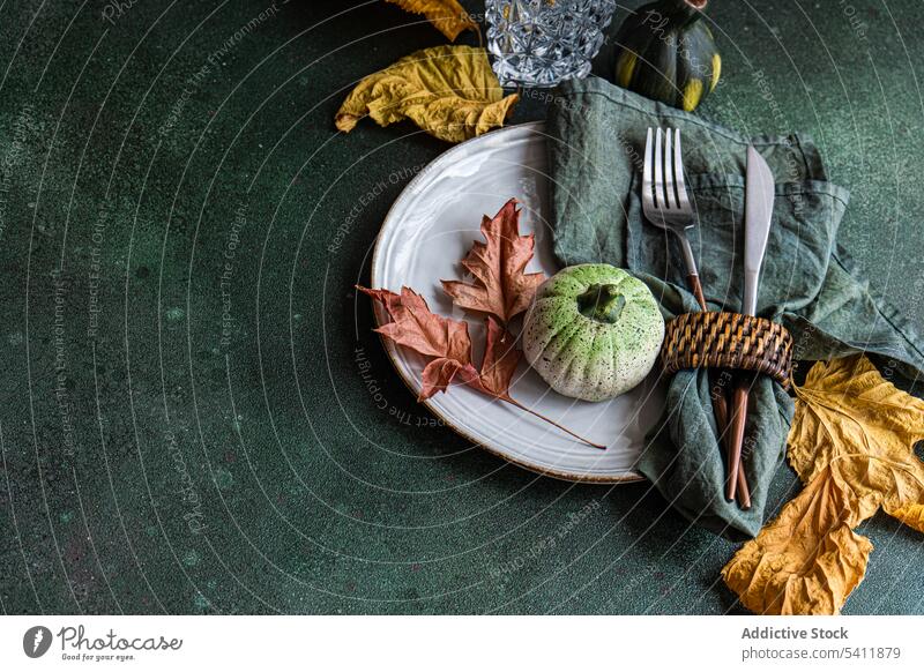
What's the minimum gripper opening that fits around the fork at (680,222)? 22mm
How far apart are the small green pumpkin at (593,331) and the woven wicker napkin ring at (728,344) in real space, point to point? 72mm
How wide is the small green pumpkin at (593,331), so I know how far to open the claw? 73mm
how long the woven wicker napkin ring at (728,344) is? 67mm
